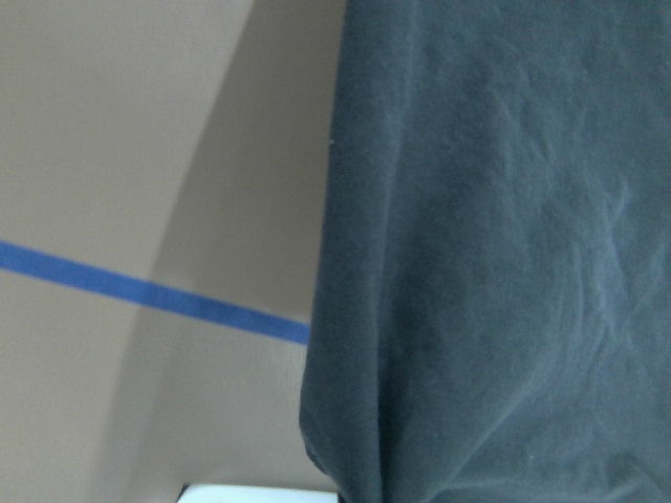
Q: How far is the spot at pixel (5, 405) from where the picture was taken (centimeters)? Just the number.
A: 18.5
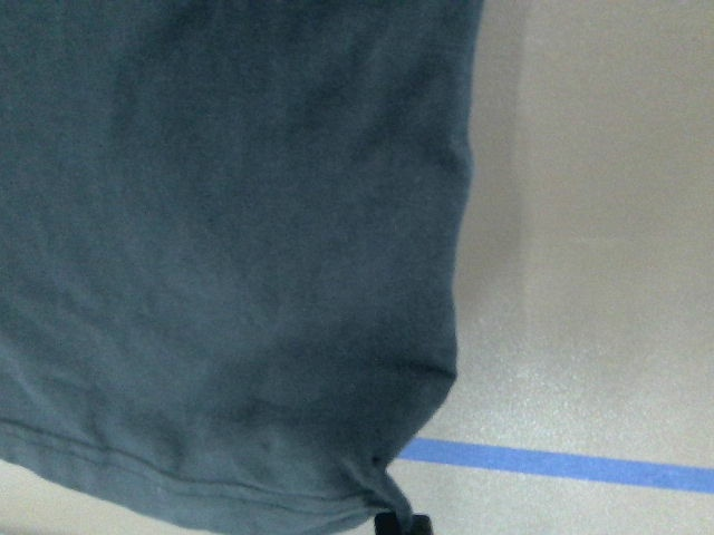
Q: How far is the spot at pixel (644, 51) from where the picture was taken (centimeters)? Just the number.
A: 12.4
